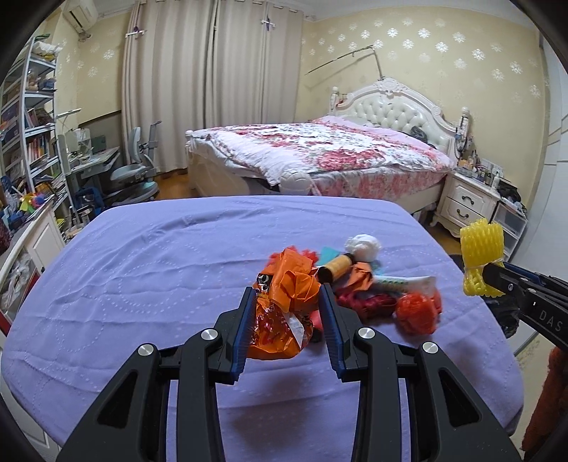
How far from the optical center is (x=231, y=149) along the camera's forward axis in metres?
0.957

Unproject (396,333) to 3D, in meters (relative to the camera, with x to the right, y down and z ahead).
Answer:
(0.118, 0.102, 0.198)

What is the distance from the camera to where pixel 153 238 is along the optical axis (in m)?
0.317

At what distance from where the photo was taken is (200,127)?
2322 mm

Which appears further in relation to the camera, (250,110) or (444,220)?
(250,110)

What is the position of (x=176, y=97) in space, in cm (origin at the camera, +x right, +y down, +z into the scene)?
(-133.0, -170.1, 196.9)

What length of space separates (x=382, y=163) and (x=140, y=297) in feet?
3.387

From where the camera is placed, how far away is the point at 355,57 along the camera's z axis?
2035 mm

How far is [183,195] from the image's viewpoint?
2021 millimetres

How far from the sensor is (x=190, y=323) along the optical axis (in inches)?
7.84

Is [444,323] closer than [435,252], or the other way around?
[444,323]

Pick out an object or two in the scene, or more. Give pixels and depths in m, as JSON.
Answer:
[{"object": "orange wrapper", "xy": [280, 320], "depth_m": 0.103}]

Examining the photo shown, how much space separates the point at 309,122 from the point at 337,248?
2488 millimetres

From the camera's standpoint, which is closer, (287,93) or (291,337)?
(291,337)

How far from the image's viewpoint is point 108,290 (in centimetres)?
21.5

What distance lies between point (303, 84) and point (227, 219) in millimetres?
3378

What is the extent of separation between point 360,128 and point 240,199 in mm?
2023

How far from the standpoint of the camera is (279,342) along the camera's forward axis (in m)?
0.099
